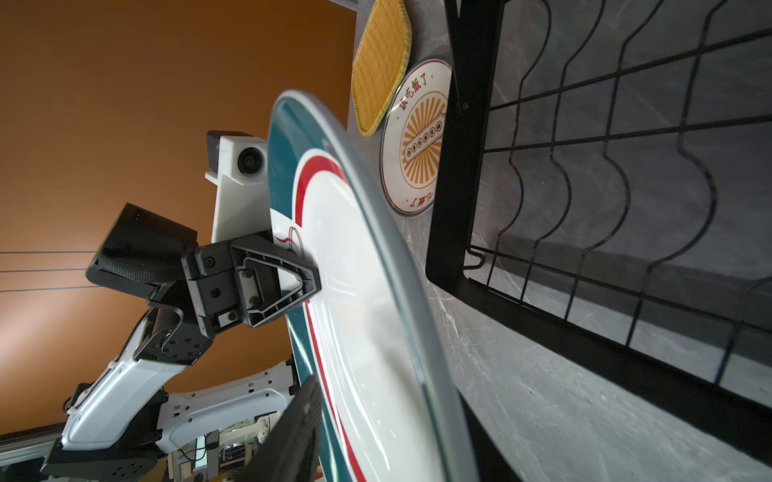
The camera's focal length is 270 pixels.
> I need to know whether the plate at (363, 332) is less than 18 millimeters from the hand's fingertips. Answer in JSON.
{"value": false}
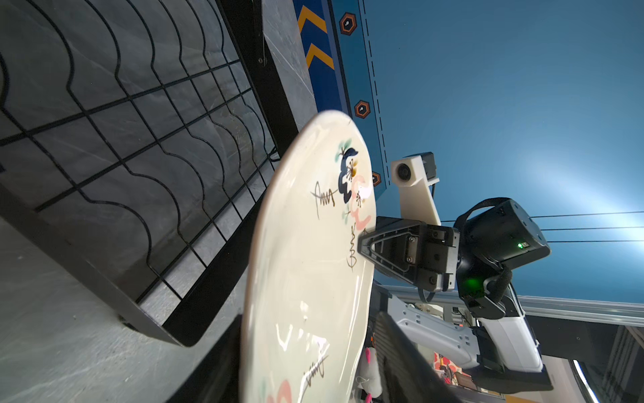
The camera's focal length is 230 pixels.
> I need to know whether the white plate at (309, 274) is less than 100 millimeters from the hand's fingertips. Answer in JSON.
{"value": true}
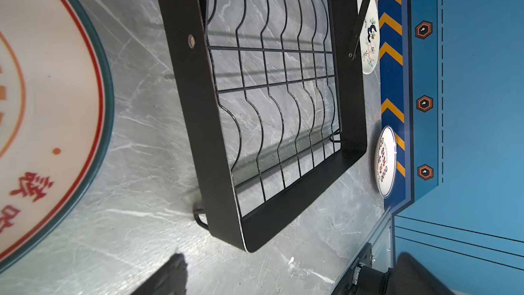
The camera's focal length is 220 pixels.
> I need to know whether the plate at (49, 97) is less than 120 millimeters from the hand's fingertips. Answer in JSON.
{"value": false}
